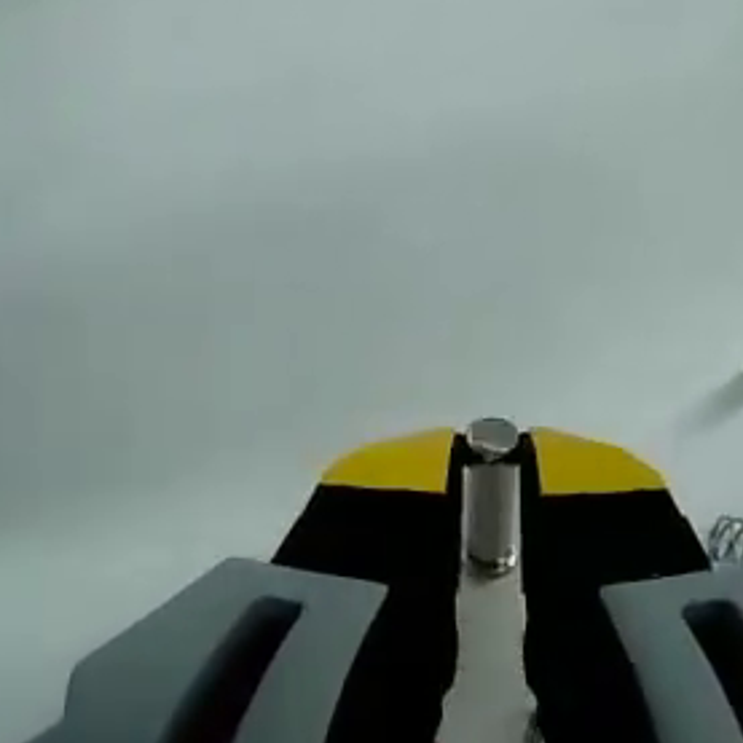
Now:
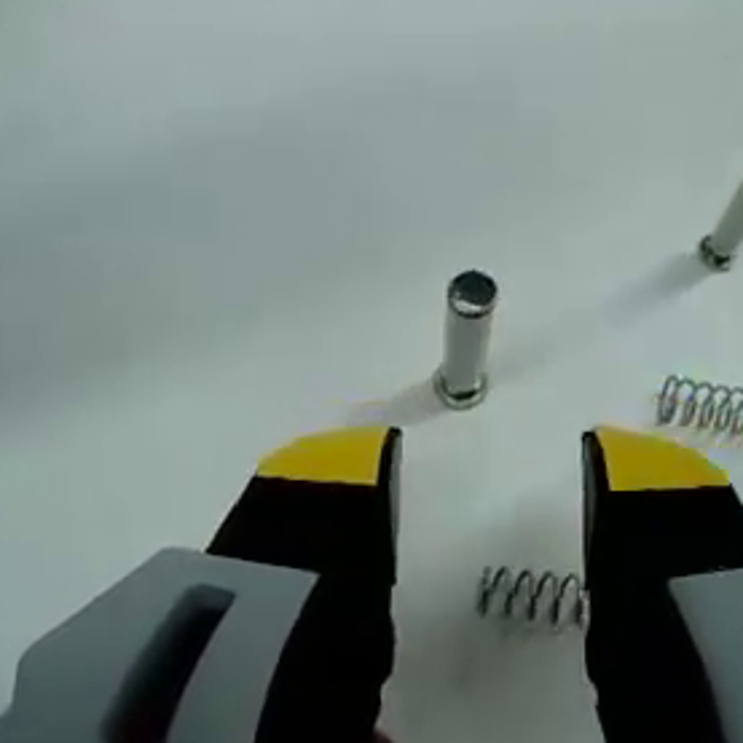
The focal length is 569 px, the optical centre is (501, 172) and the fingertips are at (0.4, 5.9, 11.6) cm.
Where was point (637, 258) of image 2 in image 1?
[686, 380]
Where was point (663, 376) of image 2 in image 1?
[716, 516]
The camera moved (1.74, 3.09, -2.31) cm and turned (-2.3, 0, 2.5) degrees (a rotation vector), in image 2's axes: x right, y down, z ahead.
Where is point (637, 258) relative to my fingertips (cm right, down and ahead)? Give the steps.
Match in image 1: (686, 380)
Lens distortion: too large to triangulate
Depth ≈ 21.4 cm
Right of the camera ≈ 5.3 cm
Down from the camera ≈ 3.4 cm
Offset = (right, down, depth) − fingertips = (5.3, 3.4, 21.4) − (0.4, 5.9, 11.6) = (4.9, -2.5, 9.8) cm
Is that point where the fingertips would close? no
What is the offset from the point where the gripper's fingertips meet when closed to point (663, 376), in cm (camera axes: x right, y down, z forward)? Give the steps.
Match in image 1: (716, 516)
Lens distortion: too large to triangulate
Depth ≈ 17.9 cm
Right of the camera ≈ 5.5 cm
Down from the camera ≈ 7.0 cm
Offset = (right, down, depth) − fingertips = (5.5, 7.0, 17.9) − (0.4, 5.9, 11.6) = (5.1, 1.1, 6.3) cm
Is that point where the fingertips would close? no
